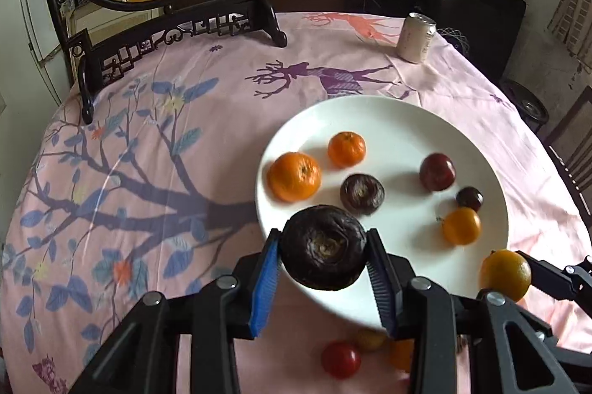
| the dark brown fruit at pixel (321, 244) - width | 1.5 inches |
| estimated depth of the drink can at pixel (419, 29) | 15.4 inches |
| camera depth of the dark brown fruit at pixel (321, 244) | 4.3 inches |
